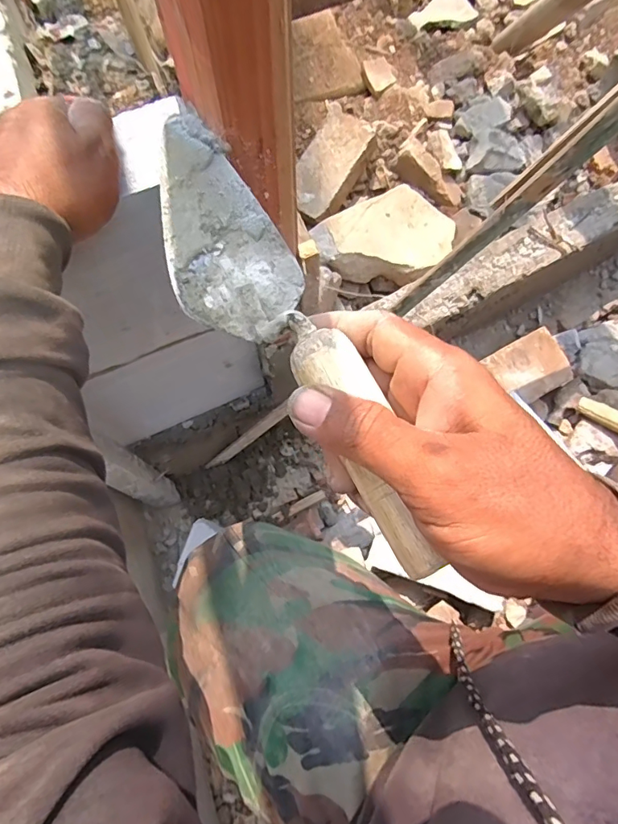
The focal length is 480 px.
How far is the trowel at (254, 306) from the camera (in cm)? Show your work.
Edges: (163, 135), (444, 566)
True span ~ 27.0 cm
Apparent span = sqrt((444 - 163)**2 + (566 - 135)**2) = 515 px
Depth = focal length * true span / apparent span = 480 * 27.0 / 515 = 25.2 cm
